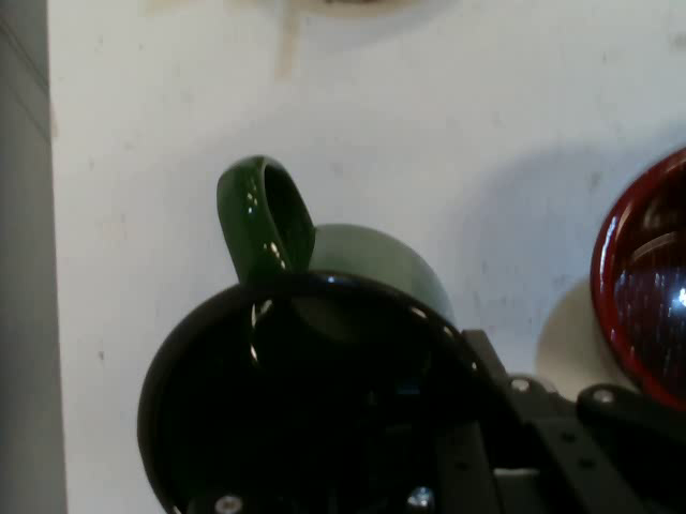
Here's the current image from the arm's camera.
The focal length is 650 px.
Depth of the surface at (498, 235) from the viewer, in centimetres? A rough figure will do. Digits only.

31

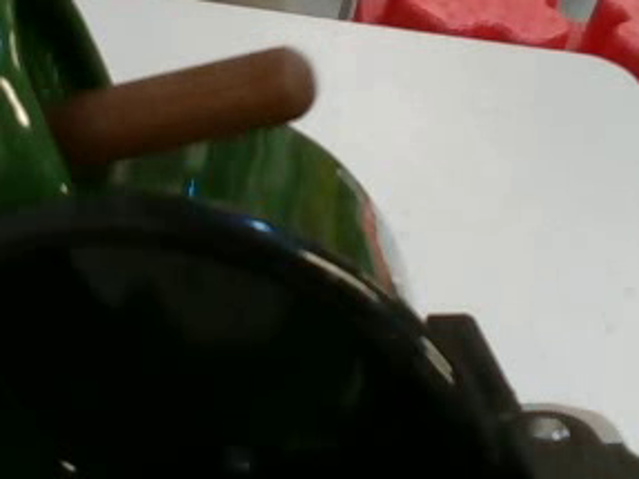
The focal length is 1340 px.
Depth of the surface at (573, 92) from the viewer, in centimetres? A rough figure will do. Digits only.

80

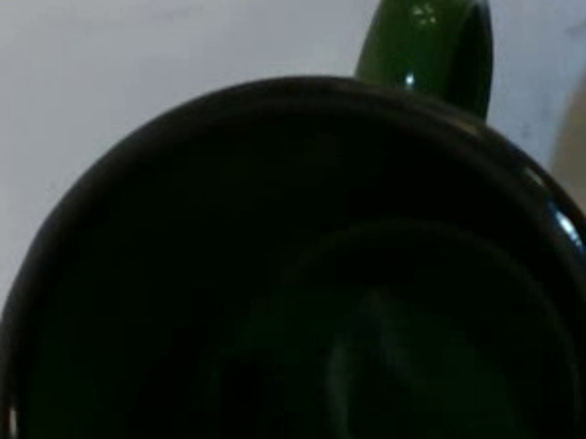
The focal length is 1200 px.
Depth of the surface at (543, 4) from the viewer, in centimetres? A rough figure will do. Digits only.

24

